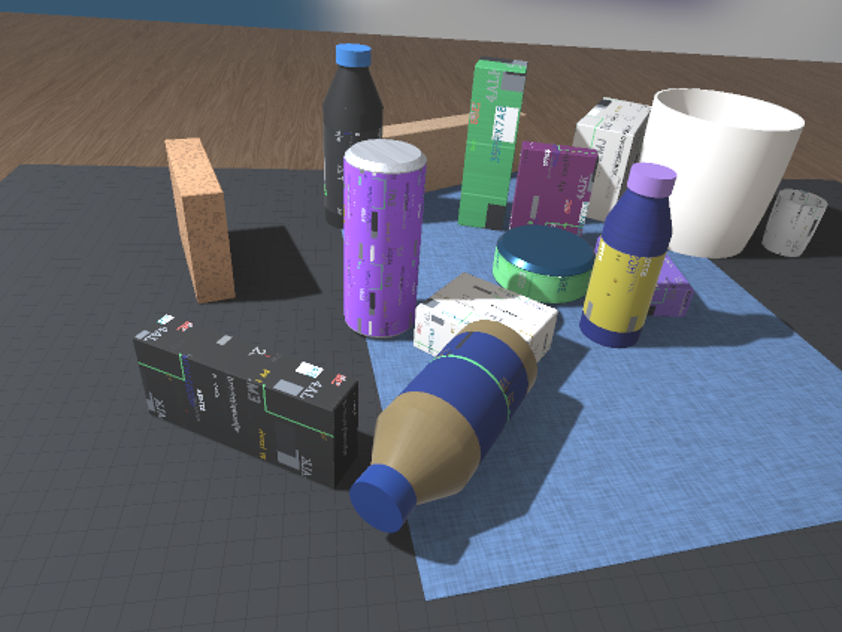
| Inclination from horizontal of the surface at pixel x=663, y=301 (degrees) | 90° |
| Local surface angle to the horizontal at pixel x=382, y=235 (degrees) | 90° |
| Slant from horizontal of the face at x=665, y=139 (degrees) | 89° |
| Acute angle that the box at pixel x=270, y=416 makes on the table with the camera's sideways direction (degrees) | 24° |
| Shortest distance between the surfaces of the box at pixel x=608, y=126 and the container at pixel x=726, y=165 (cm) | 0.7 centimetres |
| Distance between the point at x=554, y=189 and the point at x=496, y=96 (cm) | 9.7 centimetres |
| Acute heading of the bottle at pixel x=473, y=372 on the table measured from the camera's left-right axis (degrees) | 59° |
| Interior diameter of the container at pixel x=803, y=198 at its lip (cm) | 3.6 centimetres |
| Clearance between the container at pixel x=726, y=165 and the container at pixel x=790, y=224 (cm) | 0.9 centimetres |
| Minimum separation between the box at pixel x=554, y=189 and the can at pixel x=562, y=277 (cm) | 0.9 centimetres |
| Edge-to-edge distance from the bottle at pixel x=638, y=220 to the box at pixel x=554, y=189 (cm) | 9.3 centimetres |
